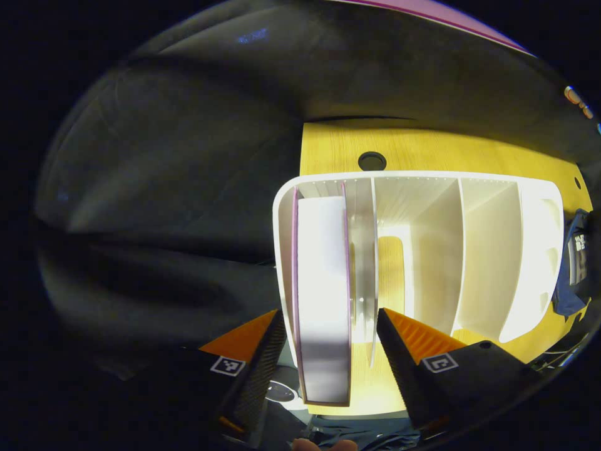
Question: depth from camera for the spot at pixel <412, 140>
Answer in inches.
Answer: About 12.2 in.

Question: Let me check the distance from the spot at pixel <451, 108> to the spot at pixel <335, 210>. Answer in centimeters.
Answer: About 29.6 cm.

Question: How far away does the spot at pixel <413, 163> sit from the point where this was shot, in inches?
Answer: About 11.9 in.

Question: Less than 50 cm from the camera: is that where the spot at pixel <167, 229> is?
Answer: Yes.

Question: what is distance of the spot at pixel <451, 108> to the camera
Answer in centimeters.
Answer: About 19.5 cm.

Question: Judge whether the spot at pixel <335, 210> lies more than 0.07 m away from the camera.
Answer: Yes.

